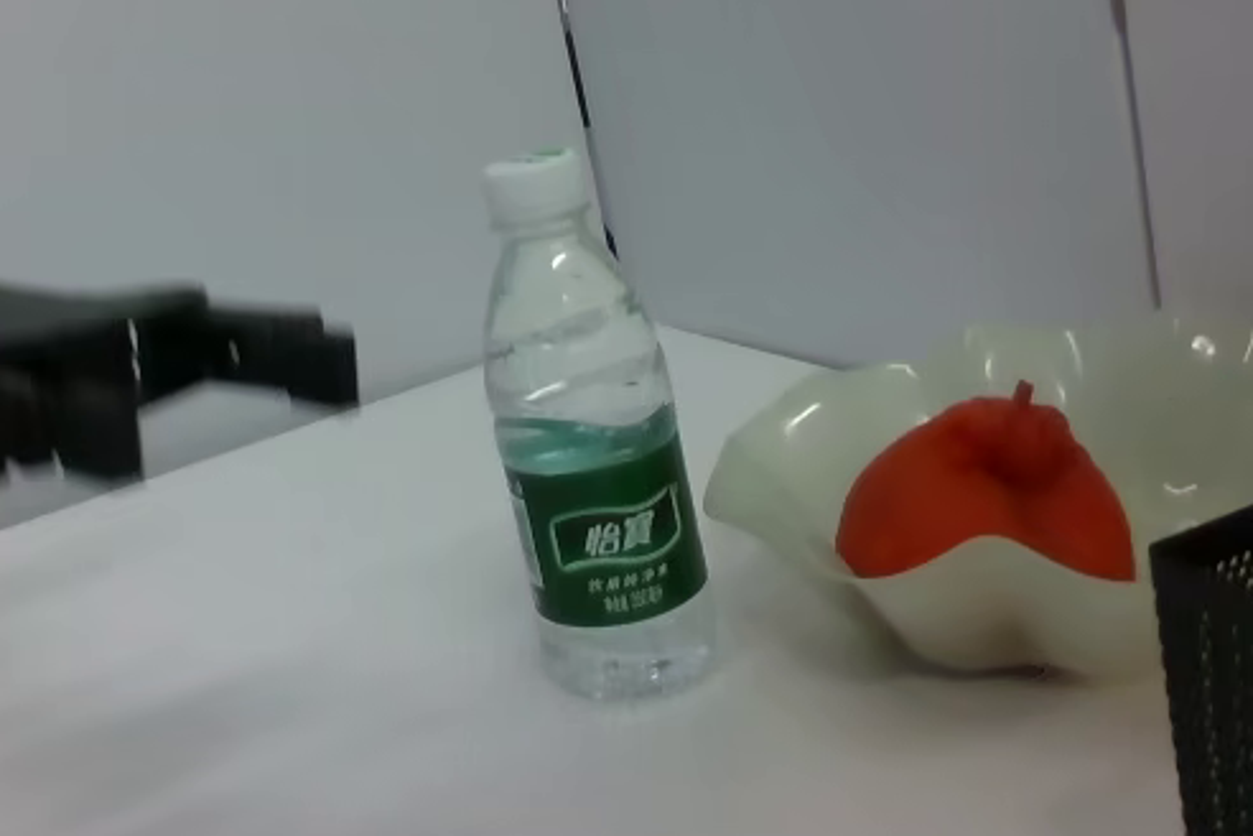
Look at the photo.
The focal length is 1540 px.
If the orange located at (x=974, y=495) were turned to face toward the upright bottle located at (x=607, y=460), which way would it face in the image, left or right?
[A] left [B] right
[A] left
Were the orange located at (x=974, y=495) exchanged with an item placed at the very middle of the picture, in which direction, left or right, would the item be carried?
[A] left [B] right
[B] right
